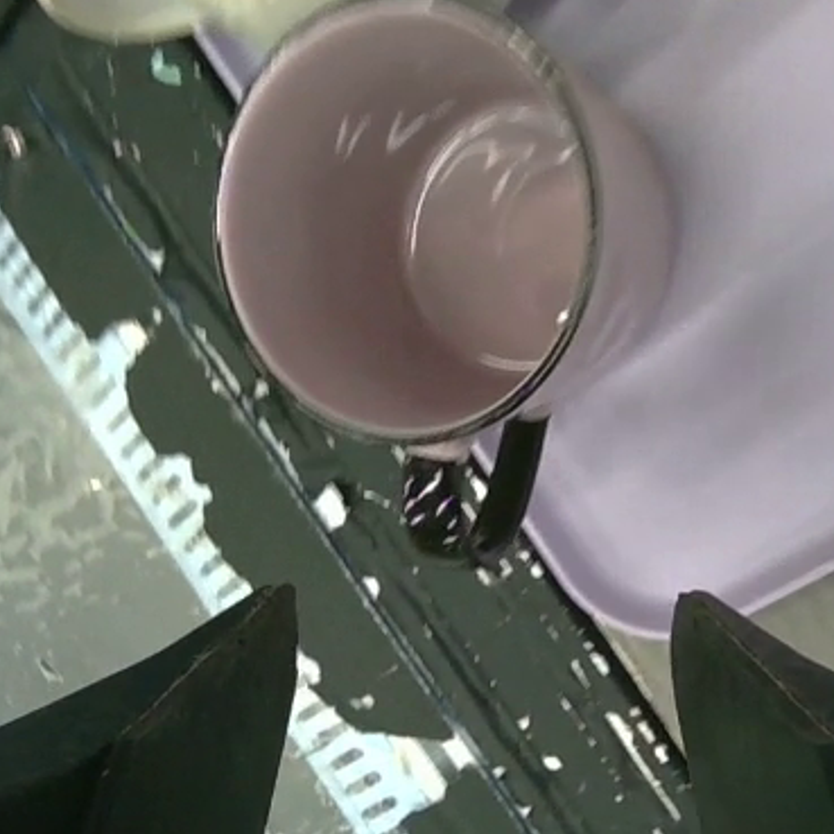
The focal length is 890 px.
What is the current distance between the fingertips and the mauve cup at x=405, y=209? 14.9 centimetres
